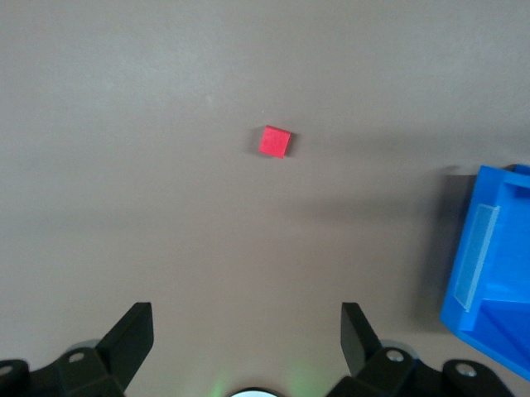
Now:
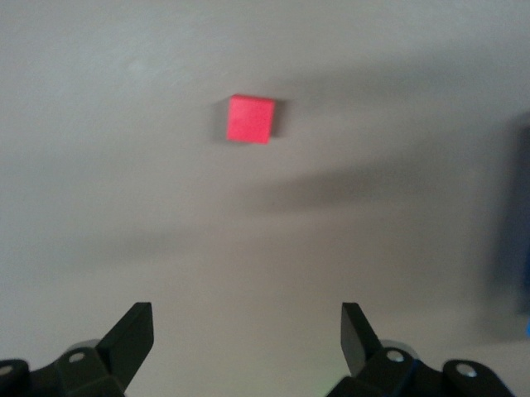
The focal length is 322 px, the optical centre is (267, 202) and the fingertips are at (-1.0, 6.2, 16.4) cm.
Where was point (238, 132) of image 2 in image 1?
[266, 148]
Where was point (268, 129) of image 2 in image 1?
[284, 149]
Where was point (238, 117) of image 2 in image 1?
[267, 139]
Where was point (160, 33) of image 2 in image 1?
[228, 82]
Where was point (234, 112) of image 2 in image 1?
[265, 135]
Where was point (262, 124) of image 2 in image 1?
[281, 145]
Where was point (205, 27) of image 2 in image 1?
[257, 83]
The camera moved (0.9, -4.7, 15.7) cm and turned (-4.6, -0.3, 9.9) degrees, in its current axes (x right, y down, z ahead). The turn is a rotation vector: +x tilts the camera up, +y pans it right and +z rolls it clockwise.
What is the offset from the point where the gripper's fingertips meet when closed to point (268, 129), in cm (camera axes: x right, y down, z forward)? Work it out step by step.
Same point in image 1: (284, 149)
Lens distortion: small
Without the rotation = (284, 149) rotated by (4.6, 0.3, -9.9) degrees = (274, 120)
Parallax in y = 120 - 129 = -9 px, too small to triangulate
Depth ≈ 27.2 cm
Right of the camera = (x - centre x) * depth / focal length = (268 - 267) * 27.2 / 322 = 0.1 cm
Down from the camera = (y - centre y) * depth / focal length = (129 - 202) * 27.2 / 322 = -6.2 cm
Offset = (right, down, depth) - fingertips = (0.1, -6.2, 27.2) - (-1.0, 6.2, 16.4) = (1.1, -12.4, 10.8) cm
Between the fingers? no
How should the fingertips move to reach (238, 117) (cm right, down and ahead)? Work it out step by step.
Same point in image 1: (267, 139)
Lens distortion: small
Without the rotation = (267, 139) rotated by (4.6, 0.3, -9.9) degrees = (255, 113)
Parallax in x = 255 - 238 = 17 px
Pixels from centre = 255 - 267 = -12 px
Depth = (focal length * move right - pixels from centre * move ahead) / parallax = (322 * 0.9 - (-12) * 15.7) / 17 = (289.8 - (-188.4)) / 17 = 478.2 / 17 = 28.1 cm
Right of the camera = (x - centre x) * depth / focal length = (238 - 267) * 28.1 / 322 = -2.5 cm
Down from the camera = (y - centre y) * depth / focal length = (117 - 202) * 28.1 / 322 = -7.4 cm
Offset = (right, down, depth) - fingertips = (-2.5, -7.4, 28.1) - (-1.0, 6.2, 16.4) = (-1.5, -13.6, 11.7) cm
Between the fingers? no
